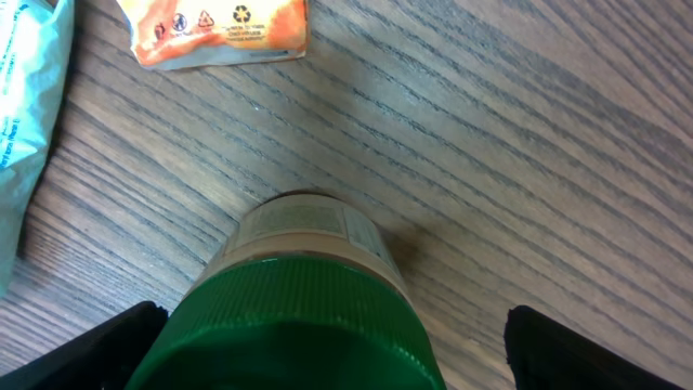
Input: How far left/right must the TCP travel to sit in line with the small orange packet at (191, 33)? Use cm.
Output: 4.2 centimeters to the left.
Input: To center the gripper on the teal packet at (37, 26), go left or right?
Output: Left.
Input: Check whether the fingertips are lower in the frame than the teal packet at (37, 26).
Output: Yes.
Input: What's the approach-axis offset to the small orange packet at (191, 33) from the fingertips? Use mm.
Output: 35 millimeters.
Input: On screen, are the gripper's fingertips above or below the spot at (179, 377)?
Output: Above.
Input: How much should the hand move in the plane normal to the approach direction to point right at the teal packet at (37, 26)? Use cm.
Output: 9.2 centimeters to the left; 7.3 centimeters up.
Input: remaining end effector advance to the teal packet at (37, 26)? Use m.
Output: 0.043 meters.
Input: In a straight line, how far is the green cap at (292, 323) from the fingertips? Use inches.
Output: 1.5 inches.
